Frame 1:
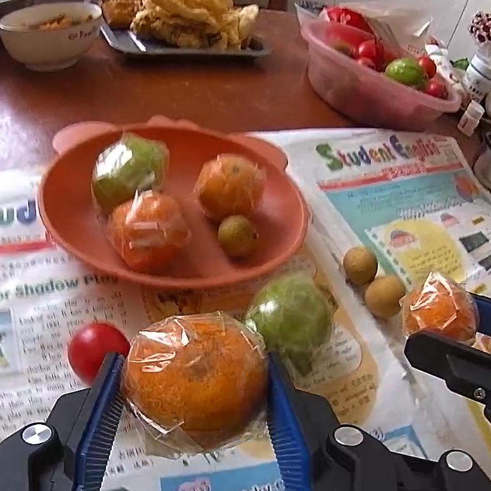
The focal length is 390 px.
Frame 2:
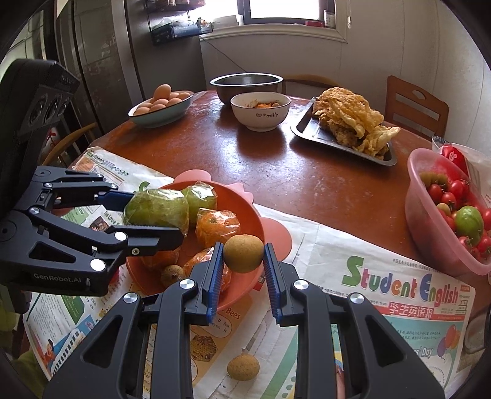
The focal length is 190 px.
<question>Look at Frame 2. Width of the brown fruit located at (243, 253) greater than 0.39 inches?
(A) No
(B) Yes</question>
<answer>(B)</answer>
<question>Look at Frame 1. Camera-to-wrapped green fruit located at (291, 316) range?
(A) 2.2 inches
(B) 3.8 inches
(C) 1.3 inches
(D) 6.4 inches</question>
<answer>(D)</answer>
